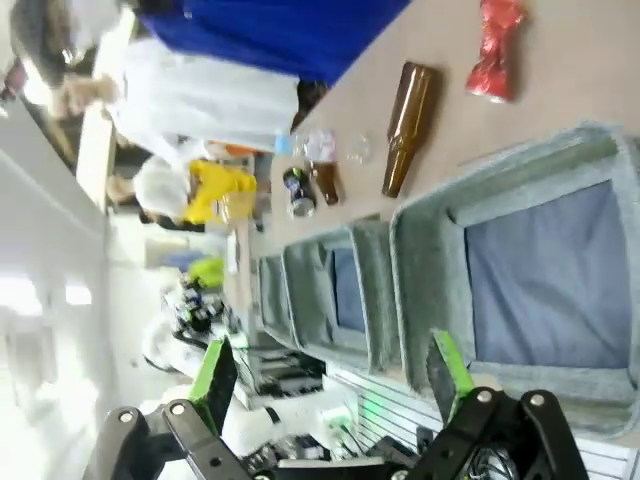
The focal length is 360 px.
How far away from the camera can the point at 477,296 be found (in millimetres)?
398

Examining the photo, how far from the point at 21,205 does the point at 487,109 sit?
3331 millimetres

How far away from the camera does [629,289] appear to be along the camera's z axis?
0.724 feet

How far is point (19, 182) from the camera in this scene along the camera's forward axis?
2.262 m

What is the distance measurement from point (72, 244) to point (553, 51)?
441.5 cm

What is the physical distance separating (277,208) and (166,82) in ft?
1.909

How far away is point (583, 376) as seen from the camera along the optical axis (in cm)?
25.5

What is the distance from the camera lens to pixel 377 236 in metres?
0.506

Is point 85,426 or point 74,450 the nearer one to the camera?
point 74,450

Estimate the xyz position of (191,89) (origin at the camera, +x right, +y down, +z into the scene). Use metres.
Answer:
(-0.432, -0.528, 1.090)

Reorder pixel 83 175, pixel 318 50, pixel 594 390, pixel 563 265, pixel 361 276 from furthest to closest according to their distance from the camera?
pixel 83 175
pixel 318 50
pixel 361 276
pixel 563 265
pixel 594 390

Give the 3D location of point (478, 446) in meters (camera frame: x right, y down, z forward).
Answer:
(0.043, 0.054, 0.082)

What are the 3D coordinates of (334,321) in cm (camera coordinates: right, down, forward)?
(3.0, 15.7, 75.4)

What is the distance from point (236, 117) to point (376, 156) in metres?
0.730

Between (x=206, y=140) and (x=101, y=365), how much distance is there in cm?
410.2

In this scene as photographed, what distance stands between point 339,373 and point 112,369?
4.587 meters

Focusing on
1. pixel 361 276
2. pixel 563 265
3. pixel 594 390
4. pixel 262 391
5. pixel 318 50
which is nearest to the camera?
pixel 594 390

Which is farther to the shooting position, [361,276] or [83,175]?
[83,175]

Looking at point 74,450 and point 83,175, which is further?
point 83,175

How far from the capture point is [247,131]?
1.203 metres

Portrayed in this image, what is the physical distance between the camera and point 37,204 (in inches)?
102.73

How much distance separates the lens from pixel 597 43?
22.9 centimetres

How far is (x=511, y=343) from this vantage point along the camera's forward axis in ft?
1.137
